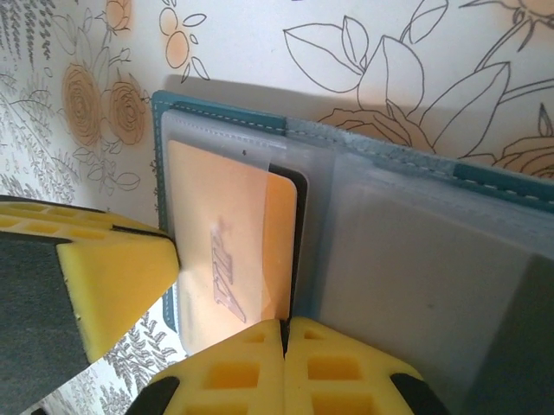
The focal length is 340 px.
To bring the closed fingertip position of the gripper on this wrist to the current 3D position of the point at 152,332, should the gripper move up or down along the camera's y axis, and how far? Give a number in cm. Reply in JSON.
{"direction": "down", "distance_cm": 2.9}

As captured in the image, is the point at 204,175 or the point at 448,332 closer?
the point at 448,332

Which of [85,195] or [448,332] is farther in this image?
[85,195]

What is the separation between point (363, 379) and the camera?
6.3 cm

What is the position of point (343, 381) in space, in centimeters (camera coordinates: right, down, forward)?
(1.2, 3.2, 6.1)

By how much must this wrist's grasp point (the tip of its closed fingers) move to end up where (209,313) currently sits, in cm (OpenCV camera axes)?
(-2.5, 0.0, 2.0)

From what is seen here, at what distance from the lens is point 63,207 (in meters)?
0.129

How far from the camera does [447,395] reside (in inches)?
2.73

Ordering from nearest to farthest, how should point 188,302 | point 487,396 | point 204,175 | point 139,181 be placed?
point 487,396
point 204,175
point 188,302
point 139,181

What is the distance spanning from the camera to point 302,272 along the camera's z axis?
8.5 centimetres

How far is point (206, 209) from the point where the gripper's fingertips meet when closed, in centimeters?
4.3

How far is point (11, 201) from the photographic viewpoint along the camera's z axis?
11.9 cm

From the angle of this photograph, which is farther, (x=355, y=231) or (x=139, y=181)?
(x=139, y=181)

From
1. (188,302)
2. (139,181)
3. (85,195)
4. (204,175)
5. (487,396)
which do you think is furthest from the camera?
(85,195)

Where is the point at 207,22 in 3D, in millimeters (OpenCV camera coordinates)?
(-22, -57, 104)

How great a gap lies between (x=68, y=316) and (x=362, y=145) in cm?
8.8

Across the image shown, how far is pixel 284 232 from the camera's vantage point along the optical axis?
83 mm

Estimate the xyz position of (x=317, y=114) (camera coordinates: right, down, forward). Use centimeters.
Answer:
(1.0, -2.4, 8.9)

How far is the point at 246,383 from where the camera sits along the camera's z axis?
71 mm

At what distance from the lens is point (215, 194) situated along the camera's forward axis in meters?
0.097

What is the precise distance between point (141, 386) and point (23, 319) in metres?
0.136

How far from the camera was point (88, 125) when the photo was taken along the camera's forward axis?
0.539 ft

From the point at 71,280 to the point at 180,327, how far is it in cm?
5.2

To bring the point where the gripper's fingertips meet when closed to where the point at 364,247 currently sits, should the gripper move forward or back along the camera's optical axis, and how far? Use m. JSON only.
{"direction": "back", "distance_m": 0.020}

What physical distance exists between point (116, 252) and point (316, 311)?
0.197ft

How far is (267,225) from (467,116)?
0.167 feet
